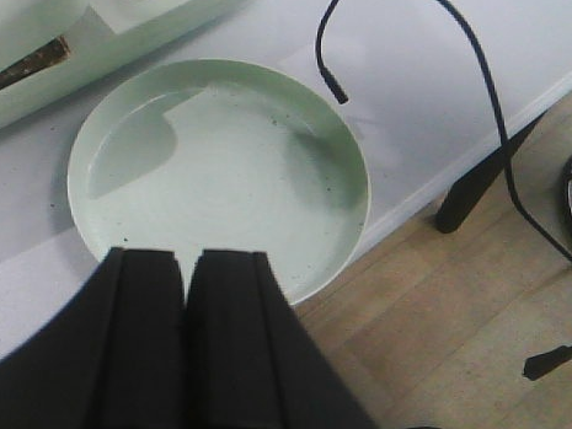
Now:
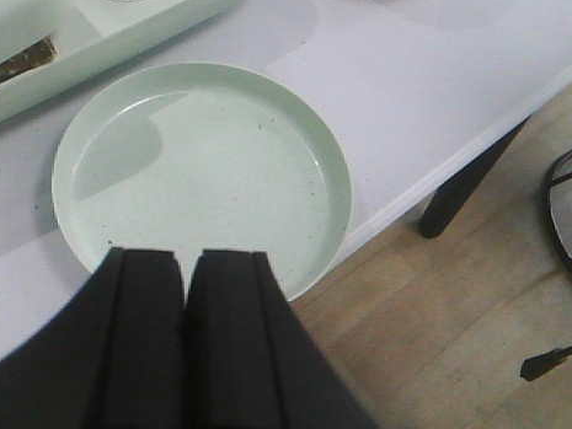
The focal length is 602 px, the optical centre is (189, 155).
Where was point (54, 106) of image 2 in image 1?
[69, 104]
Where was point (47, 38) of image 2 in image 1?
[60, 37]
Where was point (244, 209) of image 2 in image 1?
[259, 206]
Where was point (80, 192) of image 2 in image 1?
[95, 190]
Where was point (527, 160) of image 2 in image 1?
[545, 153]
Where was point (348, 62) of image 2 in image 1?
[363, 56]
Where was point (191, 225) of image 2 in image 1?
[206, 222]
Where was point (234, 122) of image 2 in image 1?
[248, 118]
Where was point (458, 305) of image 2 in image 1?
[476, 300]
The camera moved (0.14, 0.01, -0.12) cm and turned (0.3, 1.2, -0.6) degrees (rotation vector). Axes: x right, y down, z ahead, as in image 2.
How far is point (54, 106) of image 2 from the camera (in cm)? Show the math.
In image 1: (69, 104)
Lens distortion: small
Corrected for the turn = (69, 104) rotated by (-0.3, -1.2, 0.6) degrees = (56, 106)
Disparity in x = 56 - 54 = 2 px, too small to triangulate
Estimated depth ≈ 42.3 cm
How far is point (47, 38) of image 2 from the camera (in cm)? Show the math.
In image 1: (60, 37)
Lens distortion: small
Corrected for the turn = (60, 37) rotated by (-0.3, -1.2, 0.6) degrees = (48, 38)
Disparity in x = 48 - 47 = 1 px, too small to triangulate
Estimated depth ≈ 35.6 cm
